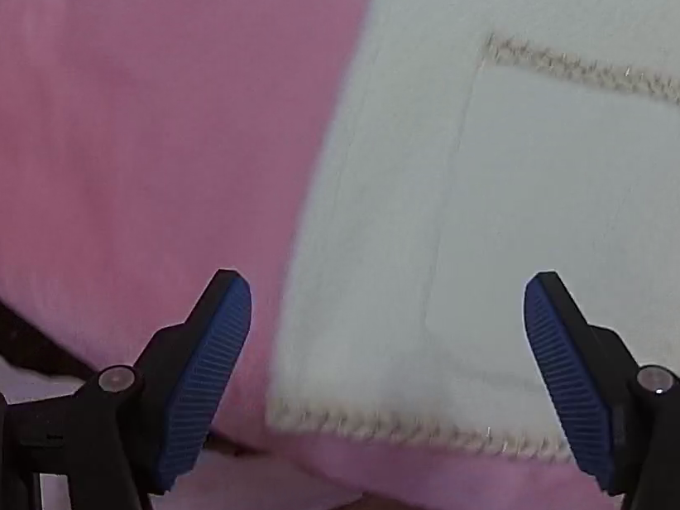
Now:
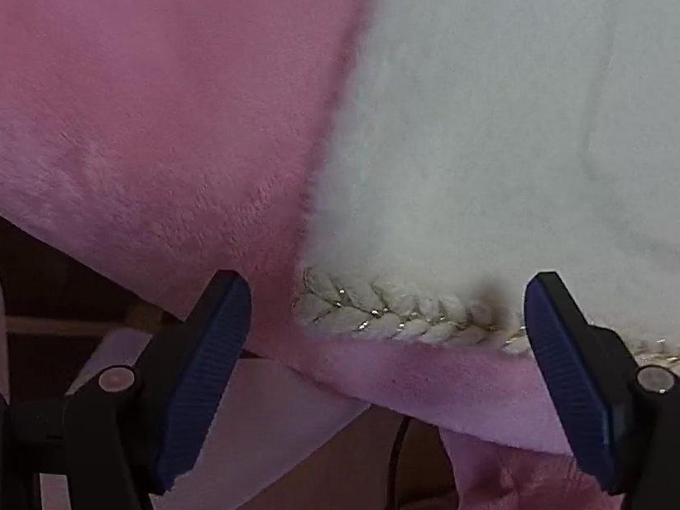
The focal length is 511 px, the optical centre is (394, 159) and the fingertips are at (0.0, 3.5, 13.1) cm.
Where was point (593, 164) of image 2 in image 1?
[430, 330]
